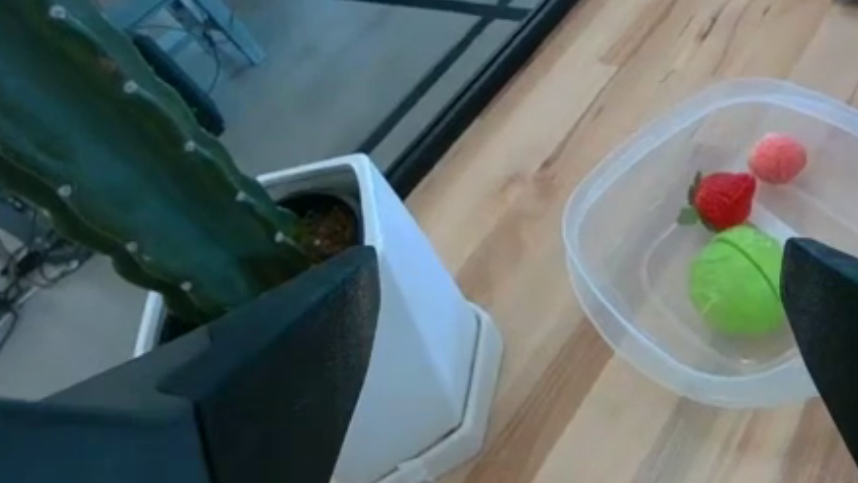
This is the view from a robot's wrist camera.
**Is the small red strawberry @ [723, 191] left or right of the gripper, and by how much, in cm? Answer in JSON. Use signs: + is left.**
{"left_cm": -10.3}

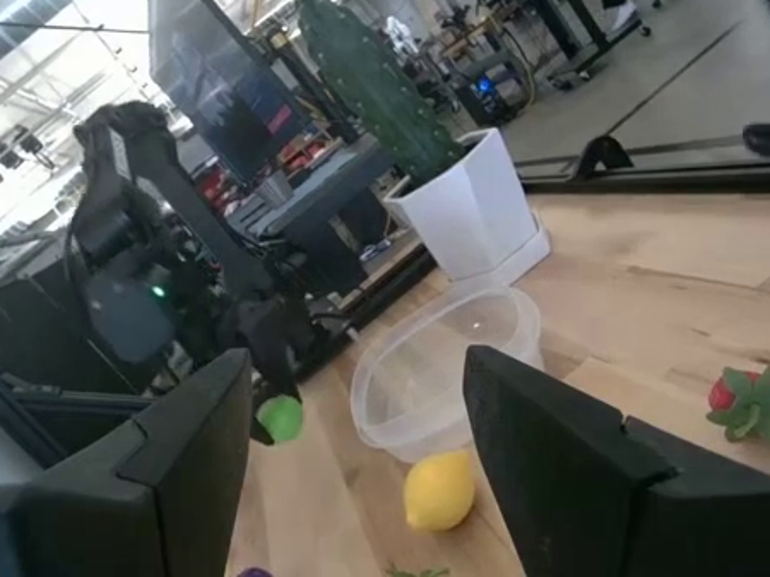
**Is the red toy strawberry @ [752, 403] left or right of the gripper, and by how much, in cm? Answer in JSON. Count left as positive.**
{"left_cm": -20.2}

